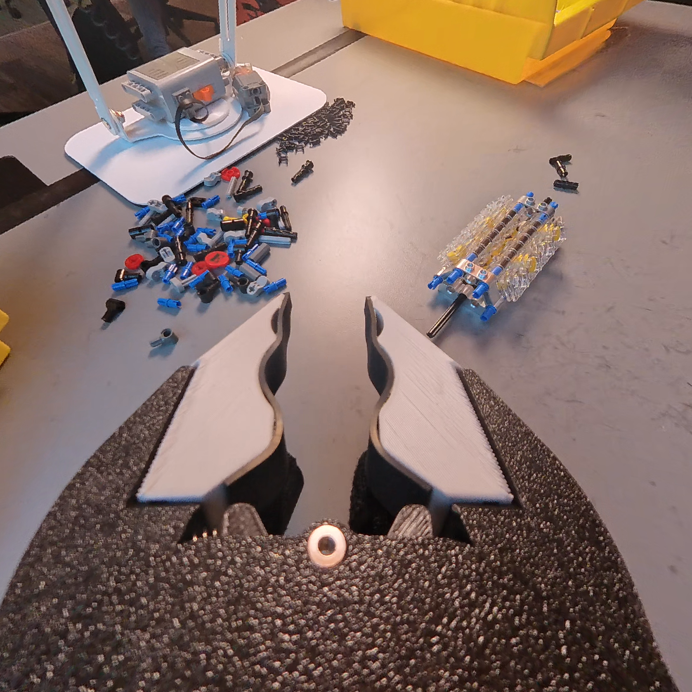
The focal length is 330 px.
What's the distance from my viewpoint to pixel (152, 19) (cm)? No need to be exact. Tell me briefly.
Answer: Pixel (152, 19) is at a depth of 159 cm.
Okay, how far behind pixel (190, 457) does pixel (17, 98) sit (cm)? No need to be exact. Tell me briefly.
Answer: Compared with pixel (190, 457), pixel (17, 98) is farther from the lens by 171 cm.
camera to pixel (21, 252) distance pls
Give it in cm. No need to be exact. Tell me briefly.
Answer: The z-distance from the camera to pixel (21, 252) is 24 cm.
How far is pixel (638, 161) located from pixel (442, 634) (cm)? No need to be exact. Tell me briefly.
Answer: The distance from pixel (638, 161) to pixel (442, 634) is 37 cm.
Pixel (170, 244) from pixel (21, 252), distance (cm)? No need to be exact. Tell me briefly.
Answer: Pixel (170, 244) and pixel (21, 252) sit about 12 cm from each other.
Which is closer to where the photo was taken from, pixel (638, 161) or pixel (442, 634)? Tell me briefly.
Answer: Of pixel (638, 161) and pixel (442, 634), the shallower in depth is pixel (442, 634).
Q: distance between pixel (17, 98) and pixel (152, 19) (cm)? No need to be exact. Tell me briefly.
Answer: Measured in 3D, the distance from pixel (17, 98) to pixel (152, 19) is 95 cm.
